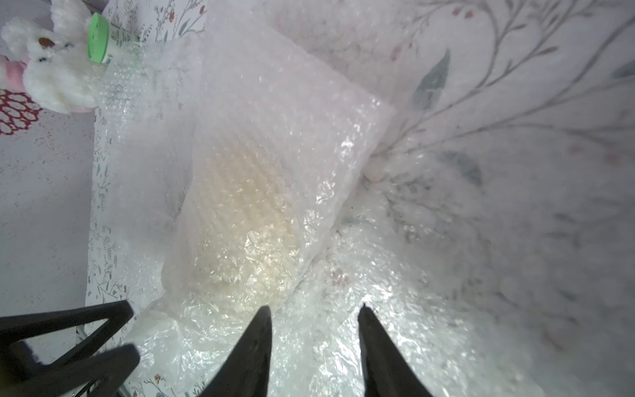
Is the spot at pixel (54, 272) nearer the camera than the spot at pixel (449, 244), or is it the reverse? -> spot at pixel (449, 244)
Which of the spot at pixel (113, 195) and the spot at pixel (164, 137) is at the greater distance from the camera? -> spot at pixel (113, 195)
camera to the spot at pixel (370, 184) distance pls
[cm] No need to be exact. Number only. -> 14
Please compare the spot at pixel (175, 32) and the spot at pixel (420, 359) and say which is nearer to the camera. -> spot at pixel (420, 359)
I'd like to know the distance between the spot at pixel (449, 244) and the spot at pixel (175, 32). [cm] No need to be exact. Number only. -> 41
